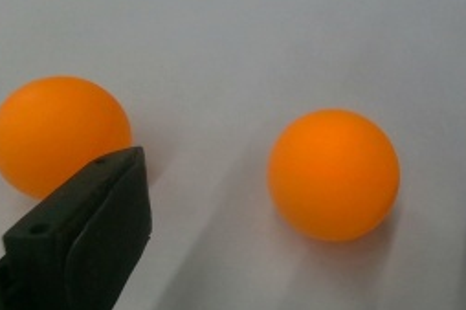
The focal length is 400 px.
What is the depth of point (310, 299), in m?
0.120
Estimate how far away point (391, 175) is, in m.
0.113
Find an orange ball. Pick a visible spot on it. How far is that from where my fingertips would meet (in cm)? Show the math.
Where the fingertips would meet: at (307, 167), depth ≈ 11.4 cm
Orange ball: at (334, 171), depth ≈ 10.6 cm
Forward = object depth − fingertip depth = 10.6 − 11.4 = -0.8 cm
Right of the fingertips ≈ 0.7 cm
Down from the fingertips ≈ 0.1 cm
Total distance = √(forward² + right² + down²) = √((-0.8)² + 0.7² + 0.1²) = 1.1 cm
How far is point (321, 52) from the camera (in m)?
0.200
